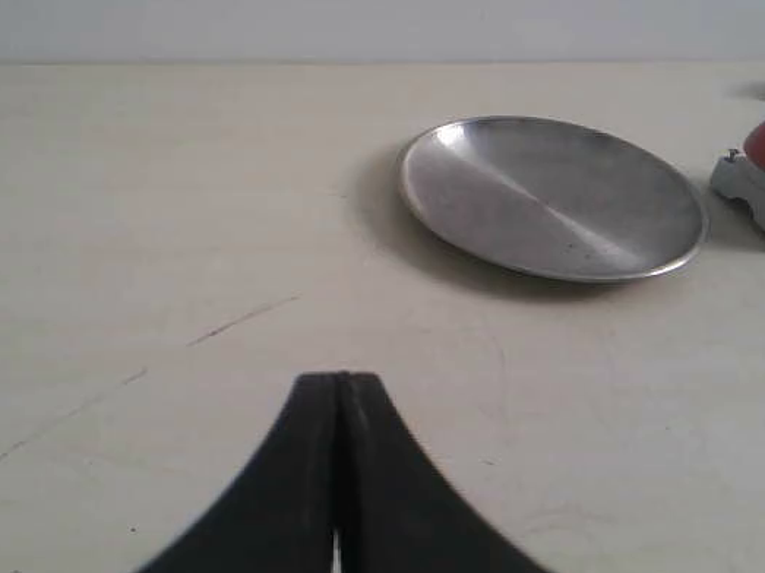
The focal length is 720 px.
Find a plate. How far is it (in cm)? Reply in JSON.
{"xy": [550, 196], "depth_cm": 49.5}
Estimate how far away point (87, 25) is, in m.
0.625
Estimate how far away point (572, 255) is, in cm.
44.1
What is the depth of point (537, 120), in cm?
55.6
